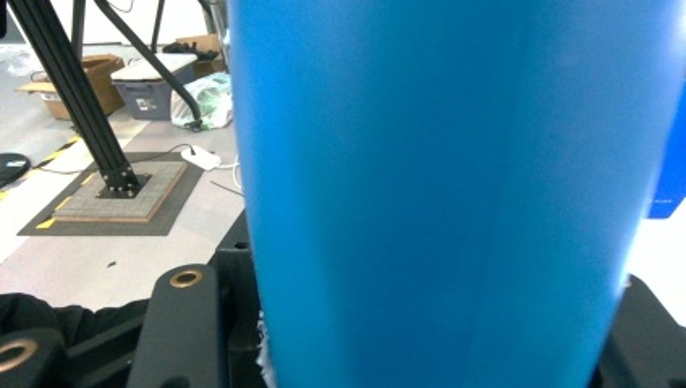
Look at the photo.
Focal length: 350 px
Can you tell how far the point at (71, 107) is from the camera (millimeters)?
1286 millimeters
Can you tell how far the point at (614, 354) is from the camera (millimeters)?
63 millimeters
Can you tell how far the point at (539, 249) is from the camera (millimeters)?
49 millimeters
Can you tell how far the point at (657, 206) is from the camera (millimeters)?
383 millimeters
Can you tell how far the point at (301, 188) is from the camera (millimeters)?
50 millimeters
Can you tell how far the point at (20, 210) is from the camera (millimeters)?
1492 millimeters
